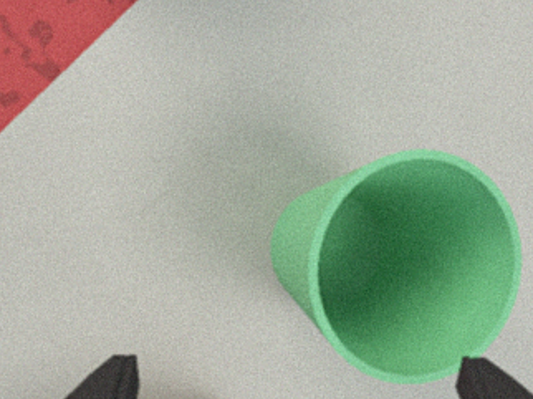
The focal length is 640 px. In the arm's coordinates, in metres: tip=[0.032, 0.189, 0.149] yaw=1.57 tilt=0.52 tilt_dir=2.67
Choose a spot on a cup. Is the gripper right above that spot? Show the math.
Cup: pixel (403, 264)
Where the gripper would land: (191, 281)
Offset right in the picture ≈ 0.088 m
Offset up in the picture ≈ 0.008 m
Picture right, in the arm's axes = (cos(yaw), sin(yaw)) = (cos(1.57), sin(1.57)) = (0.001, 1.000)
Picture up, in the arm's axes = (-sin(yaw), cos(yaw)) = (-1.000, 0.001)
Move = offset right × picture right + offset up × picture up = 0.088 × (0.001, 1.000) + 0.008 × (-1.000, 0.001) = (-0.008, 0.088) m
Target = tip + move = (0.032, 0.189) + (-0.008, 0.088) = (0.024, 0.277) m
Length of the move = √((-0.008)² + 0.088²) = 0.088 m
Lined up (within 0.02 m)? 0.088 ≥ 0.02, so no
